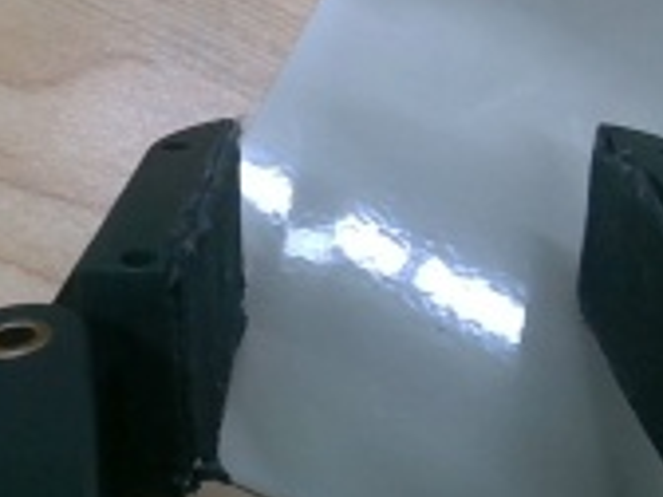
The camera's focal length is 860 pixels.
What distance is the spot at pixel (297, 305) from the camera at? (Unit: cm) 11.2 centimetres.
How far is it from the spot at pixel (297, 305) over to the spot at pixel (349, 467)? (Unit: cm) 2.1 centimetres.
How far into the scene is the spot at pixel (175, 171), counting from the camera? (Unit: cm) 8.3 centimetres.
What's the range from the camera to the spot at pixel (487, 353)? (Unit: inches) 4.3 inches.
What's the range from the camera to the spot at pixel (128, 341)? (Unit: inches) 2.7 inches.
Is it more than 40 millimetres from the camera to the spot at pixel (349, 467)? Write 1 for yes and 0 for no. 1
